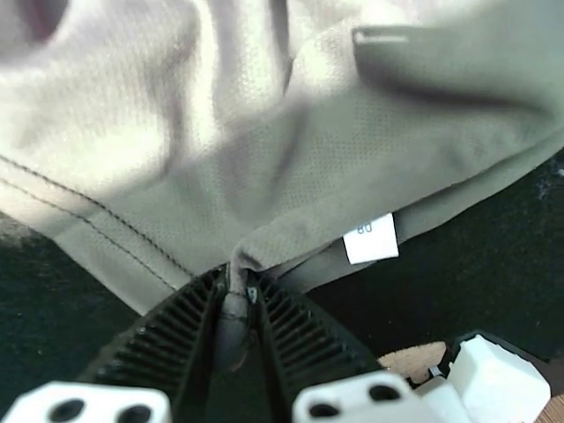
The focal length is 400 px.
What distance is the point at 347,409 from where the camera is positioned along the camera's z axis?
0.237ft

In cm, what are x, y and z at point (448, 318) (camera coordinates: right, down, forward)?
(7.4, 4.7, 16.9)

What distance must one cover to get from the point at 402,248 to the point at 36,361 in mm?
151

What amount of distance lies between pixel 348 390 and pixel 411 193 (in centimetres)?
6.9

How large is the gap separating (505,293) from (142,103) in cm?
16.0

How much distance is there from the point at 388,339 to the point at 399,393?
0.10m

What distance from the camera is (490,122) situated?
12.0 centimetres

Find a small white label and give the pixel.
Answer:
(369,239)

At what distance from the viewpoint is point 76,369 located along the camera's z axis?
0.17 metres

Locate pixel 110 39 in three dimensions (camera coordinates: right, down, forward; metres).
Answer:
(-0.040, -0.042, 0.101)

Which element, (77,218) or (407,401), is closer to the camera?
(407,401)

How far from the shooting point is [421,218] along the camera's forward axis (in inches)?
5.26

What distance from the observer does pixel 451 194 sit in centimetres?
13.1

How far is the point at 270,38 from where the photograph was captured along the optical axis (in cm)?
10.7

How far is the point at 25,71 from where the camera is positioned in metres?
0.10

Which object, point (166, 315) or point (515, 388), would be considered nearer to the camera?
point (166, 315)

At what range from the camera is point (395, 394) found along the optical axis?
0.08m

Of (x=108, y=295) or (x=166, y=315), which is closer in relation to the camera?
(x=166, y=315)
